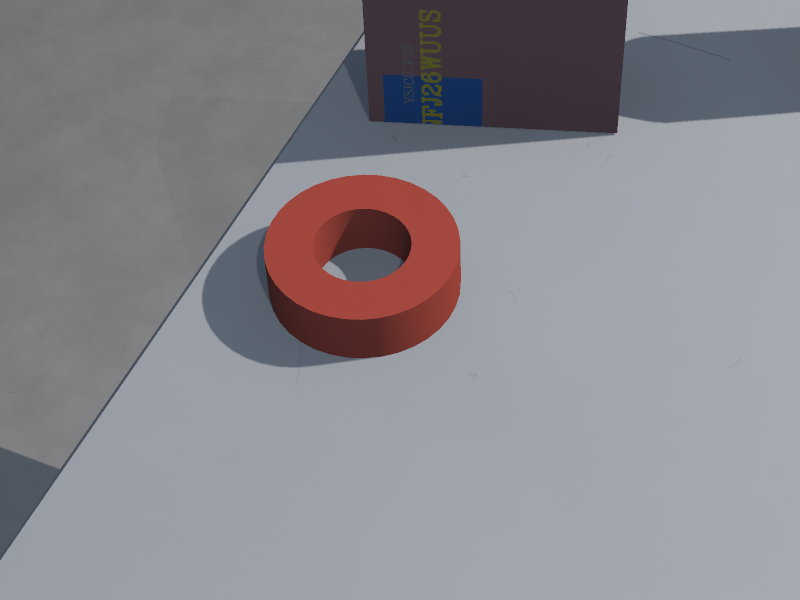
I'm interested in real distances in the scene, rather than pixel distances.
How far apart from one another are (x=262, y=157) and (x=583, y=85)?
132.0 cm

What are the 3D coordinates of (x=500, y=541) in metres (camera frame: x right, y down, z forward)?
(0.029, 0.071, 0.521)

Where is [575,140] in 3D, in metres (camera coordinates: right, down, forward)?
(0.062, -0.056, 0.629)

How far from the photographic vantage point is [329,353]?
56.9cm

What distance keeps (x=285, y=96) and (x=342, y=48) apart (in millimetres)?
99

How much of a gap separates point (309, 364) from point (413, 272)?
44 mm

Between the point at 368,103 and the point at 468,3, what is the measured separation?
0.195 ft

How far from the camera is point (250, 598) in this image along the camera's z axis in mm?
511

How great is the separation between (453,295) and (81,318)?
1.25m

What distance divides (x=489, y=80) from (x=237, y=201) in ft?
4.17

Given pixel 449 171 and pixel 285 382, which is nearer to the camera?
pixel 285 382

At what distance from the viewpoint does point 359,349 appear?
564 millimetres

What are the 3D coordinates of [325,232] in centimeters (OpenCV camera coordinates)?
(-2.4, -2.2, 58.5)

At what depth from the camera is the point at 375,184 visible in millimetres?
592

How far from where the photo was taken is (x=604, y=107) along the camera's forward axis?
62.1 cm

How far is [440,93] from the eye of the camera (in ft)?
2.05

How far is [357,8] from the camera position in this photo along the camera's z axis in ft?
6.80

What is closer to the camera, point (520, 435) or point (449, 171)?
point (520, 435)

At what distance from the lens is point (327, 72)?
200.1cm

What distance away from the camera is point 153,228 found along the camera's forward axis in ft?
6.07

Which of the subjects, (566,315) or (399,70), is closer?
(566,315)
